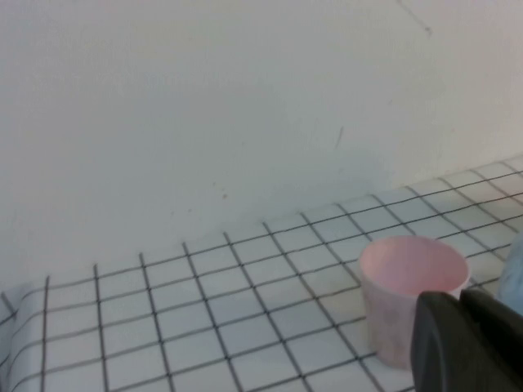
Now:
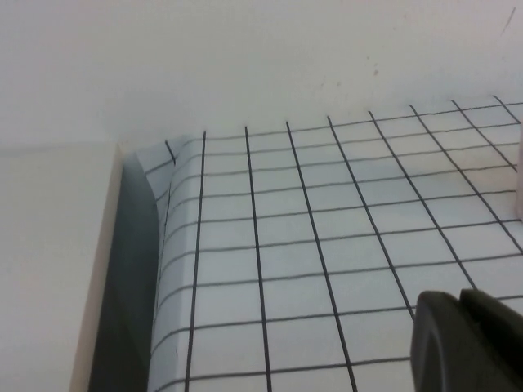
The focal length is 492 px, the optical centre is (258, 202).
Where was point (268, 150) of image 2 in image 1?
[121, 295]
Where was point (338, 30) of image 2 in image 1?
[182, 162]
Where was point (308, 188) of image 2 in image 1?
[166, 342]
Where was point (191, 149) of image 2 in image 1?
[31, 305]
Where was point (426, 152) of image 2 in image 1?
[282, 278]
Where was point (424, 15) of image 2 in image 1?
[263, 142]
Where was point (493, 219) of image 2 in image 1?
[352, 356]
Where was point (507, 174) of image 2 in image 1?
[358, 297]
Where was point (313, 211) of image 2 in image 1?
[173, 374]
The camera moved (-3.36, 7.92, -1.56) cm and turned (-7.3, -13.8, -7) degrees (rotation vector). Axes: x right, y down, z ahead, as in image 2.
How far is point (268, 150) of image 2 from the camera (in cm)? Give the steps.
In image 1: (121, 295)
Lens distortion: small
Without the rotation = (121, 295) rotated by (7.3, 13.8, 7) degrees = (238, 219)
Disparity in y = 219 - 150 = 69 px
Pixels from centre = 219 - 202 = 17 px
Depth = (focal length * move down - pixels from centre * move ahead) / disparity = (492 * 7.92 - 17 * (-1.56)) / 69 = (3896.64 - (-26.52)) / 69 = 3923.16 / 69 = 56.9 cm
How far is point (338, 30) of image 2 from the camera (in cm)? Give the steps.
In image 1: (182, 162)
Lens distortion: small
Without the rotation = (182, 162) rotated by (7.3, 13.8, 7) degrees = (310, 96)
Disparity in y = 96 - 30 = 66 px
Pixels from centre = 96 - 202 = -106 px
Depth = (focal length * move down - pixels from centre * move ahead) / disparity = (492 * 7.92 - (-106) * (-1.56)) / 66 = (3896.64 - 165.36) / 66 = 3731.28 / 66 = 56.5 cm
